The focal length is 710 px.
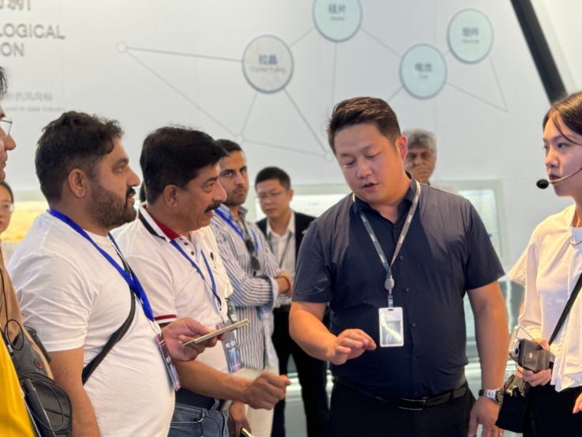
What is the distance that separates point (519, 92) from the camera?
6794 millimetres

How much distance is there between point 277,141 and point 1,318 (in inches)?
185

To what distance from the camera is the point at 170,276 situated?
2155mm

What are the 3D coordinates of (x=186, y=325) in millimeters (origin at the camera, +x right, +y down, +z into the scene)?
(-290, 297, 1945)

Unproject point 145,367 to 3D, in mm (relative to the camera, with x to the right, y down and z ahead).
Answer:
(-363, 373, 1738)

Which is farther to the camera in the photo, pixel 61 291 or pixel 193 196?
pixel 193 196

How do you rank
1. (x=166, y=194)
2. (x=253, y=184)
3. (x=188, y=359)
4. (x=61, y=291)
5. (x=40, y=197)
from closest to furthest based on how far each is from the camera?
1. (x=61, y=291)
2. (x=188, y=359)
3. (x=166, y=194)
4. (x=40, y=197)
5. (x=253, y=184)

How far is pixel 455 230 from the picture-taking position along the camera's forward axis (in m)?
2.21

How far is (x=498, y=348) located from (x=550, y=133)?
66 centimetres

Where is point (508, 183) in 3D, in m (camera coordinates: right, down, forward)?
(1.98, -0.32, 6.68)

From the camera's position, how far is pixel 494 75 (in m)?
6.69

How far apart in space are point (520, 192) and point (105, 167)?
18.2 feet

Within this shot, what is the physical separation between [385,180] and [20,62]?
152 inches

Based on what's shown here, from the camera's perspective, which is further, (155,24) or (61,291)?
(155,24)

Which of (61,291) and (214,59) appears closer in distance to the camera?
(61,291)

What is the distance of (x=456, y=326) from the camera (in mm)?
2174

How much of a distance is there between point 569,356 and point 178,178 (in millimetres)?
1288

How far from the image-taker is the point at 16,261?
1685 mm

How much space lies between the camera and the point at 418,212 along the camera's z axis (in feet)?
7.33

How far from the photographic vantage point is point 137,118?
544cm

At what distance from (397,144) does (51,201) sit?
1.06m

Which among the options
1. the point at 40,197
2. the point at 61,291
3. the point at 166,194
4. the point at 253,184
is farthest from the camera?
the point at 253,184

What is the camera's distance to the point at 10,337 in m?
1.30
